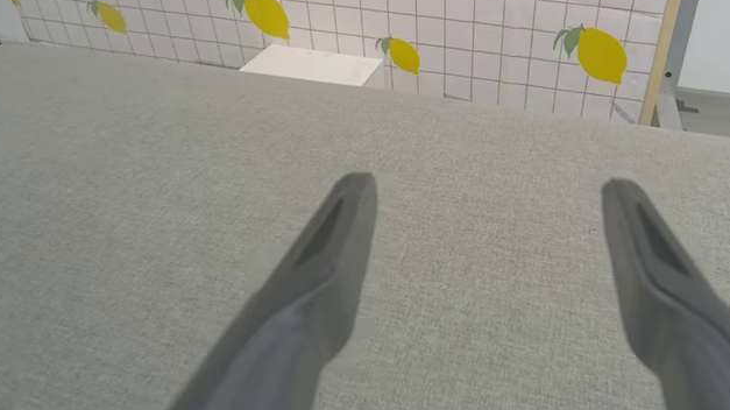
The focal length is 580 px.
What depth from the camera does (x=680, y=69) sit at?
0.998 m

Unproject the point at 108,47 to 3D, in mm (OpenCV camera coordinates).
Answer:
(-517, -325, 1240)

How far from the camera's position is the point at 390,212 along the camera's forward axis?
0.337m

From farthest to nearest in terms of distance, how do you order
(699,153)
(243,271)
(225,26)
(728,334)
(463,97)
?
(225,26) > (463,97) > (699,153) > (243,271) > (728,334)

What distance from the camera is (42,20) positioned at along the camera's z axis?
1.257 m

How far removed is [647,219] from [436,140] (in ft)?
1.036

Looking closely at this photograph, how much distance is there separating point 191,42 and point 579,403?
1087 millimetres

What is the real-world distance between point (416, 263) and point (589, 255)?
0.093 meters

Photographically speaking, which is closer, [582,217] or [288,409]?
[288,409]

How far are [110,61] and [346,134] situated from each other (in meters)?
0.271

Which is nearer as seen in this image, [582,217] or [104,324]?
[104,324]

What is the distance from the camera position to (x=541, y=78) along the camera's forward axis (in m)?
0.927

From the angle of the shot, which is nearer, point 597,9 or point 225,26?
point 597,9

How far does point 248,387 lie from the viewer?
7.2 centimetres

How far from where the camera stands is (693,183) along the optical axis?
0.347m

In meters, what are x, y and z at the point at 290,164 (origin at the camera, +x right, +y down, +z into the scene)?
(-0.046, -0.026, 0.382)

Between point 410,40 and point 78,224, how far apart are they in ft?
2.394

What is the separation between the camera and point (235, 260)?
1.039ft

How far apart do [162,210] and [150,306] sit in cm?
7.3

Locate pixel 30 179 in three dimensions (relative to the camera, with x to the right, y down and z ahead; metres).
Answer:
(-0.203, -0.017, 0.389)

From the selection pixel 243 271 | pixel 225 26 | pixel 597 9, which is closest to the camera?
pixel 243 271

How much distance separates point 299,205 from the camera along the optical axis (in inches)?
13.71

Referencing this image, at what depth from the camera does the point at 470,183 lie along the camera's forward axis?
1.167 ft
